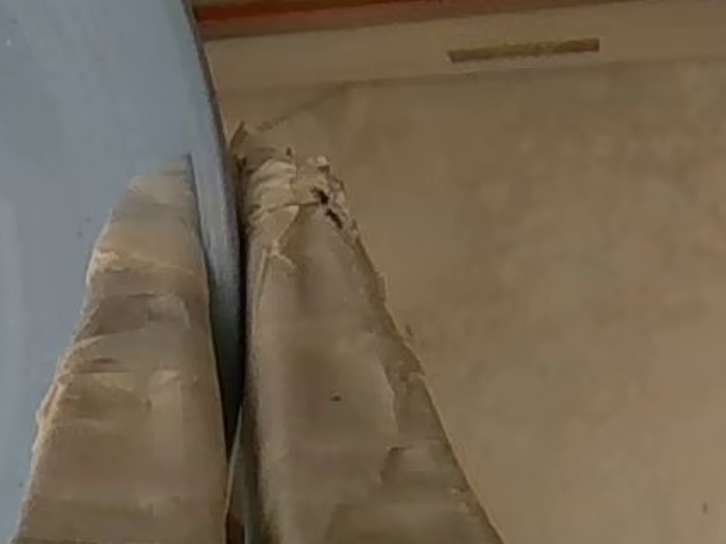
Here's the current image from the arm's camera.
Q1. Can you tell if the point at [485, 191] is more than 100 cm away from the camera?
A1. No.

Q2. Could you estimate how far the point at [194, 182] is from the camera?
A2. 12.3 cm.

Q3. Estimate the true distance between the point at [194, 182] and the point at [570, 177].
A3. 54.7 cm.

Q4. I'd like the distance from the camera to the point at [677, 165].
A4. 64.0 cm.

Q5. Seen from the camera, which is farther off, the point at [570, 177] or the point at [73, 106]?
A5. The point at [570, 177].

